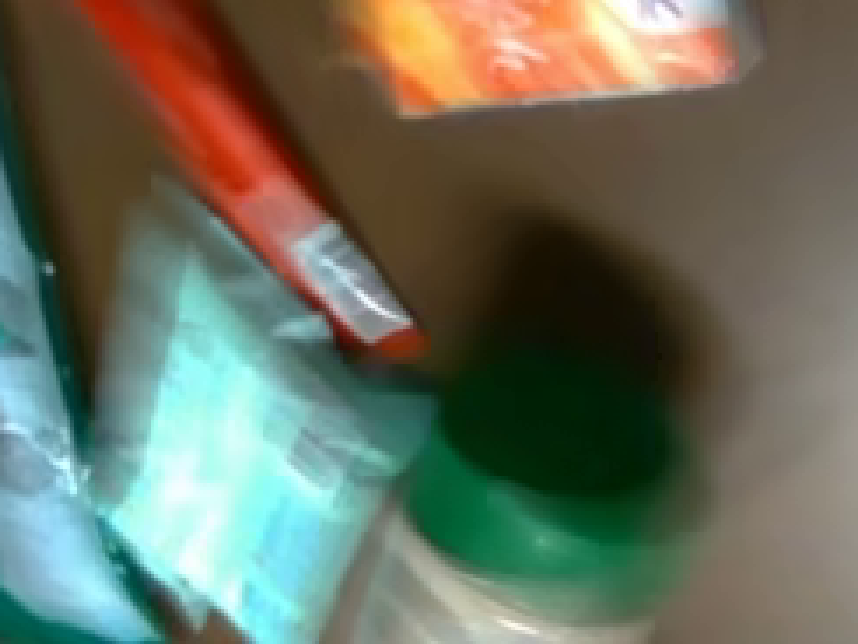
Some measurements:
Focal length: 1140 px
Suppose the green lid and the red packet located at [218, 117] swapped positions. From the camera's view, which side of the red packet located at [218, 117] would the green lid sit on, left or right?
left
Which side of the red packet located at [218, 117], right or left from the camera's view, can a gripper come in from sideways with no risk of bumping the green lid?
left
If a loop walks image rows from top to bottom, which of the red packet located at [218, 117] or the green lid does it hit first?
the red packet
